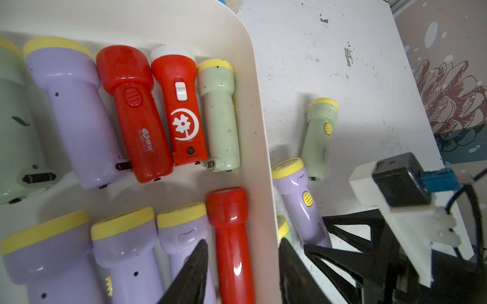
How far is the plain red flashlight at (x=124, y=68) laterally from where the fingertips are? Measure in millimetres. Tell me briefly.
Answer: Close to 109 millimeters to the left.
How far is the pale green flashlight at (x=323, y=107) laterally from where the fingertips are? Measure in millimetres. Tell me briefly.
Answer: Close to 125 millimeters to the right.
Find how much the pale green flashlight at (x=323, y=107) is above or below the end effector axis, per the wrist camera. Measure in millimetres. Tell me briefly.
Answer: About 23 millimeters up.
